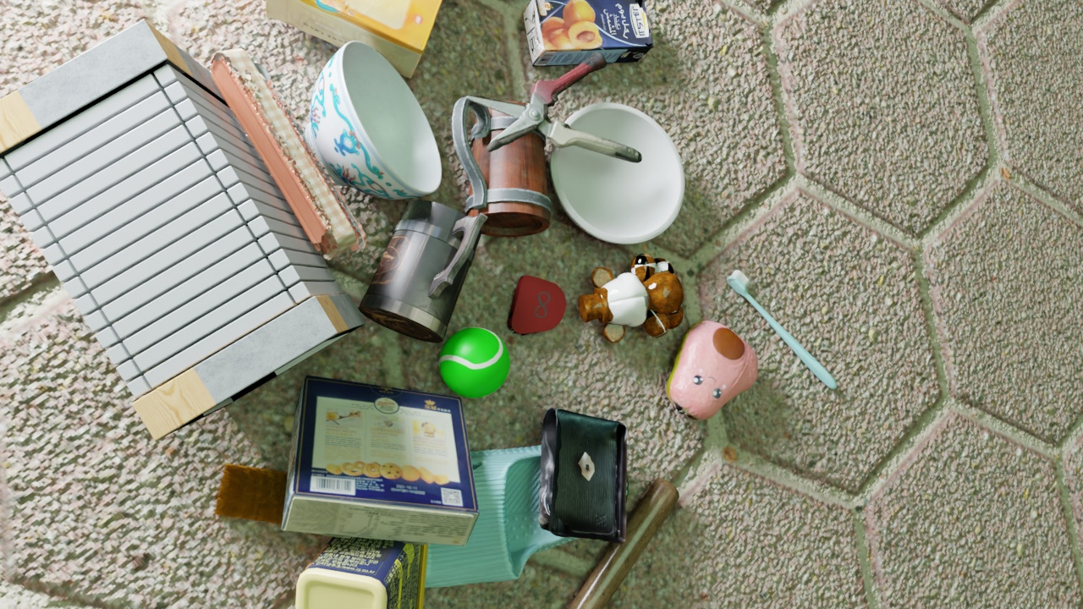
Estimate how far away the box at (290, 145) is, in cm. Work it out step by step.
Edges: (219, 52), (348, 252)
True size ≈ 19.4 cm
Apparent size = √((348 − 219)² + (252 − 52)²) = 238 px
Focal length ≈ 780 px
Depth = focal length × true size ÷ apparent size = 780 × 19.4 ÷ 238 = 63.6 cm
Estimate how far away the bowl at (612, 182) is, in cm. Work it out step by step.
Edges: (616, 103), (616, 244)
True size ≈ 14.6 cm
Apparent size = 244 − 103 = 141 px
Depth = focal length × true size ÷ apparent size = 780 × 14.6 ÷ 141 = 80.8 cm
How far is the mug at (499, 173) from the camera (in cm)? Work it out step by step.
Edges: (492, 99), (513, 237)
True size ≈ 13.1 cm
Apparent size = √((513 − 492)² + (237 − 99)²) = 140 px
Depth = focal length × true size ÷ apparent size = 780 × 13.1 ÷ 140 = 73.0 cm
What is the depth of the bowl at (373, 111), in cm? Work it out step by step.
Edges: (373, 48), (373, 195)
True size ≈ 13.1 cm
Apparent size = 195 − 48 = 147 px
Depth = focal length × true size ÷ apparent size = 780 × 13.1 ÷ 147 = 69.5 cm
